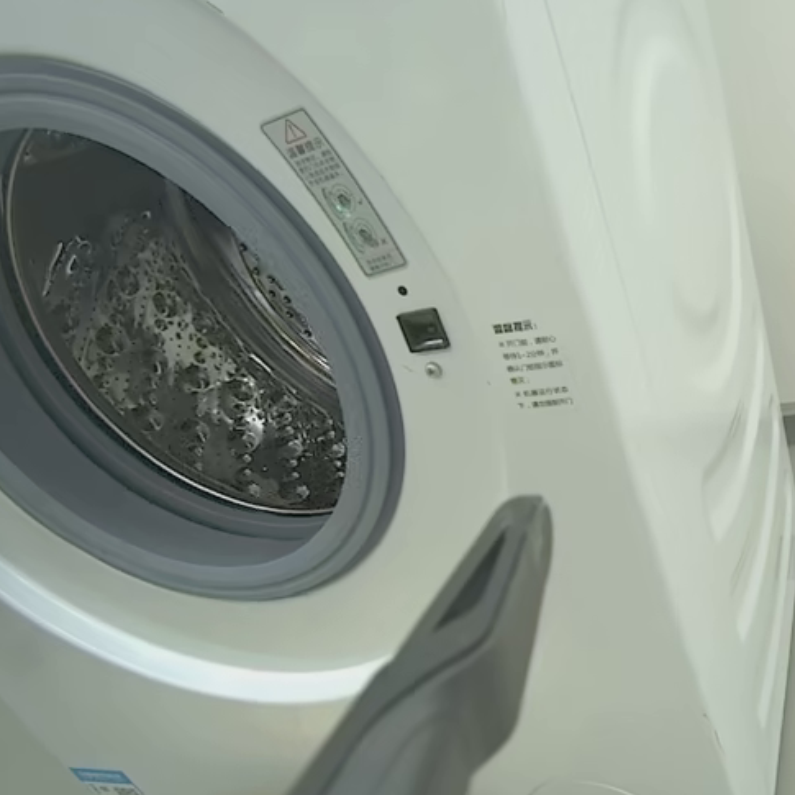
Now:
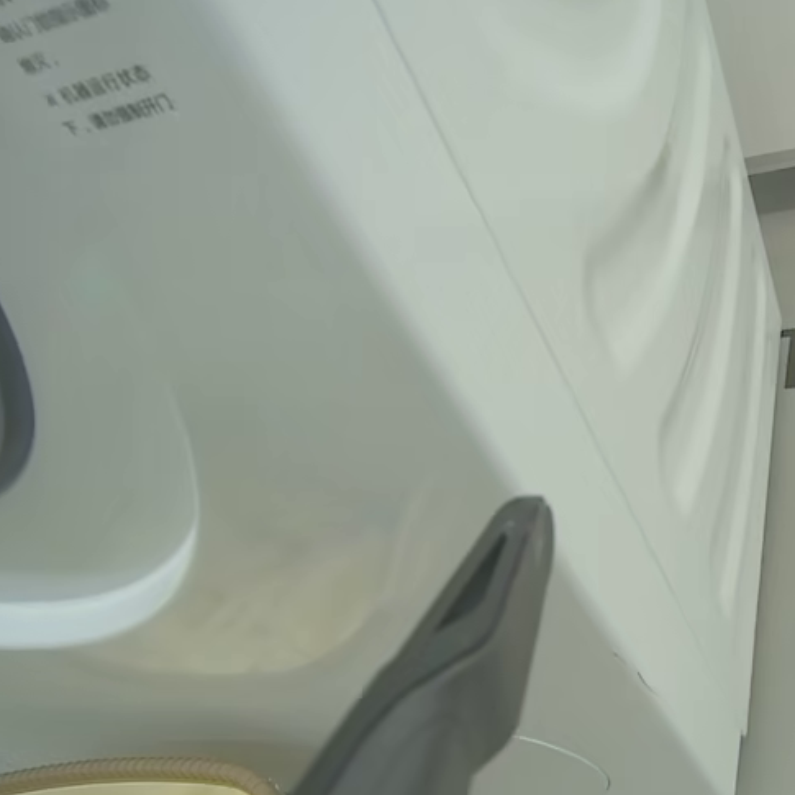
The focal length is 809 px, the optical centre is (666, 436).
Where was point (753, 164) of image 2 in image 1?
[785, 409]
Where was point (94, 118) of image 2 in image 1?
[534, 403]
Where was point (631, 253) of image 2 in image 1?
[723, 472]
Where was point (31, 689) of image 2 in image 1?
[263, 742]
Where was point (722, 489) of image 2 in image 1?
[762, 639]
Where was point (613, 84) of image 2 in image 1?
[719, 371]
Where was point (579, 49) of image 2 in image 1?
[706, 356]
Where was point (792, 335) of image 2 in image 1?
out of view
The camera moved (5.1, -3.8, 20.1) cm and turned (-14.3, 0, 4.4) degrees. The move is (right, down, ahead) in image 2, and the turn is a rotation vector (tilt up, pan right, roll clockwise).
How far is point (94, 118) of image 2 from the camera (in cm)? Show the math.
In image 1: (534, 403)
Lens distortion: small
Corrected for the turn = (534, 403) rotated by (14.3, 0, -4.4) degrees = (518, 205)
Parallax in x = 518 - 94 = 424 px
Pixels from centre = 518 - 666 = -148 px
Depth = (focal length * move right - pixels from centre * move ahead) / parallax = (809 * 5.1 - (-148) * 20.1) / 424 = (4125.9 - (-2974.8)) / 424 = 7100.7 / 424 = 16.7 cm
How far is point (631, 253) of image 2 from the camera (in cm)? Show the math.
In image 1: (723, 472)
Lens distortion: small
Corrected for the turn = (723, 472) rotated by (14.3, 0, -4.4) degrees = (719, 263)
Parallax in x = 719 - 631 = 88 px
Pixels from centre = 719 - 666 = 53 px
Depth = (focal length * move right - pixels from centre * move ahead) / parallax = (809 * 5.1 - 53 * 20.1) / 88 = (4125.9 - 1065.3) / 88 = 3060.6 / 88 = 34.8 cm
